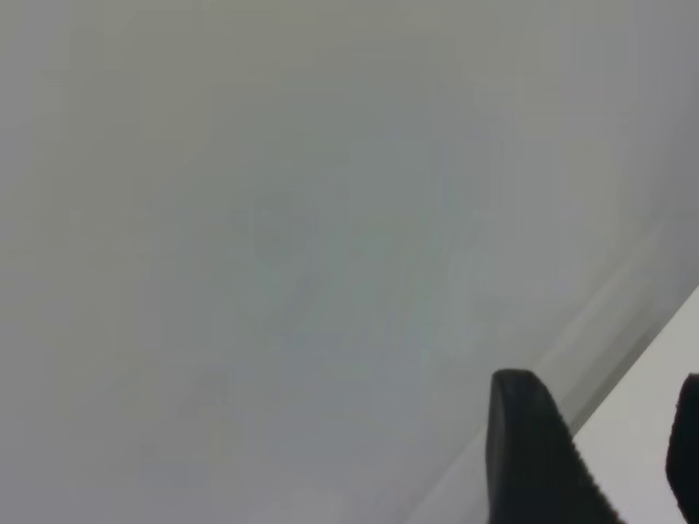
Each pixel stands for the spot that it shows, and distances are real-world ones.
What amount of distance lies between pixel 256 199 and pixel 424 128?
0.124 meters

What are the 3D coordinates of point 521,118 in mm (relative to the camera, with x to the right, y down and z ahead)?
(117, -108, 476)

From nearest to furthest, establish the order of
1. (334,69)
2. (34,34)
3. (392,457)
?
(34,34), (334,69), (392,457)

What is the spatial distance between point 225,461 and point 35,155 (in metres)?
0.218

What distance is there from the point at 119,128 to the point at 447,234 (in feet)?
0.785

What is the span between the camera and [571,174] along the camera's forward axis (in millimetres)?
534

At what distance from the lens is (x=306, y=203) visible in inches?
15.30

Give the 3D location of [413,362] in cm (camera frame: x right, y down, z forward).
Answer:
(4.3, 7.0, 50.1)

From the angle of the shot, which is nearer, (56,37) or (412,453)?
(56,37)

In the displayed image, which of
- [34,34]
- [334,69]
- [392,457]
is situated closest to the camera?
[34,34]

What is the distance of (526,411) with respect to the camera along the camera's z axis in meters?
0.107

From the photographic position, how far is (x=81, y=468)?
361mm

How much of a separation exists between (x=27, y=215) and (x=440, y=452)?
381mm

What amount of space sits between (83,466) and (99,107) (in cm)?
19.0

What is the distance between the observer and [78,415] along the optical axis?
0.349 metres

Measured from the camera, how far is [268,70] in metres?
0.348

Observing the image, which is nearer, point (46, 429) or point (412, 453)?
point (46, 429)

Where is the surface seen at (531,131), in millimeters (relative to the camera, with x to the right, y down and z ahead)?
(127, -101, 487)

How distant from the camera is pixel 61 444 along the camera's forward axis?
1.144ft

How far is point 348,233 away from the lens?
416 millimetres

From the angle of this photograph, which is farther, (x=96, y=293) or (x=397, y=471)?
(x=397, y=471)

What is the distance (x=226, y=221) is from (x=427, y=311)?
0.609 ft

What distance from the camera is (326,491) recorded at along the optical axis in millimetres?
491
